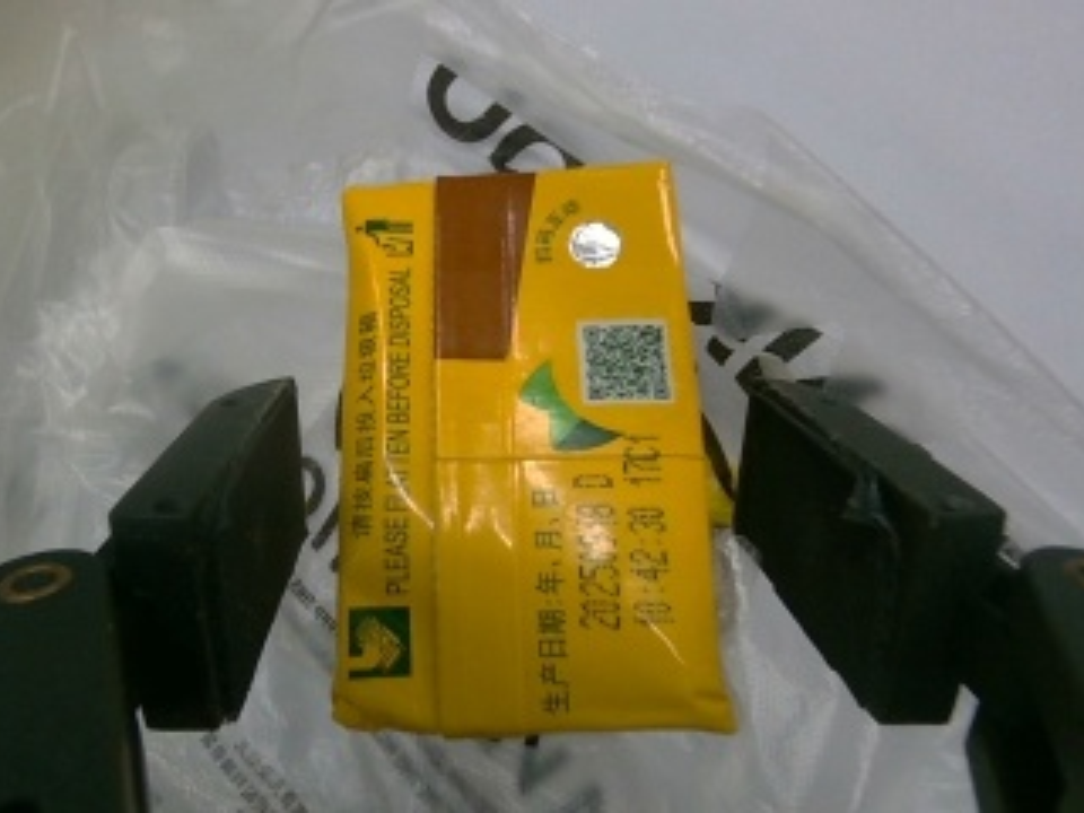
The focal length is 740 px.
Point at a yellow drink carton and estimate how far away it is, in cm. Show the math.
Position in the image: (526, 448)
Edge pixels: (525, 172), (535, 735)
Apparent span = sqrt((535 - 525)^2 + (735 - 172)^2) = 563 px
Actual span: about 6.2 cm
Distance = focal length * actual span / apparent span = 740 * 6.2 / 563 = 8.1 cm
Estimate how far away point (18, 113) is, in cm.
16.4
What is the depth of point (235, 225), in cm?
19.5
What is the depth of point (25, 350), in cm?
17.4
